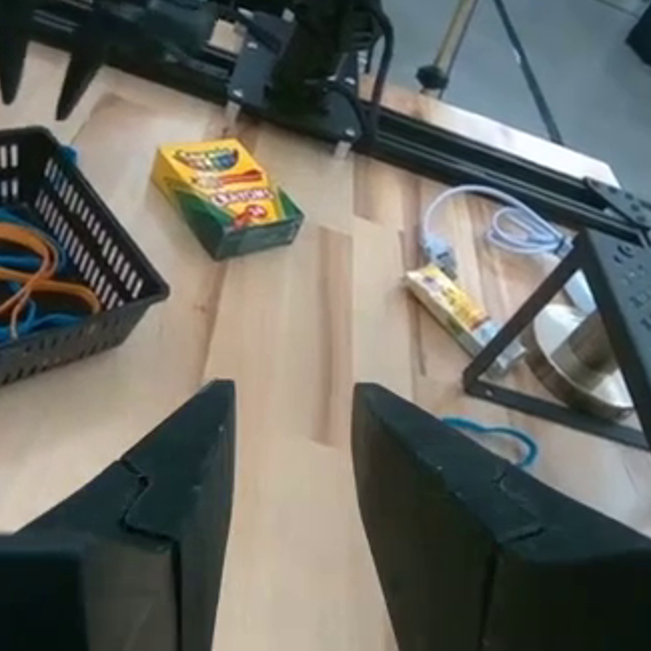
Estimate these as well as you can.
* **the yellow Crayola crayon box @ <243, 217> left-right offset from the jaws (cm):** 1.3 left
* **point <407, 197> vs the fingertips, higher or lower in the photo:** higher
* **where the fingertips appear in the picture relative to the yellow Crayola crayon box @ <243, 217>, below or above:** below
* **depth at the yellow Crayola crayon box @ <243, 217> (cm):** 44.9
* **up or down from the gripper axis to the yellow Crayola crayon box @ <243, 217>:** down
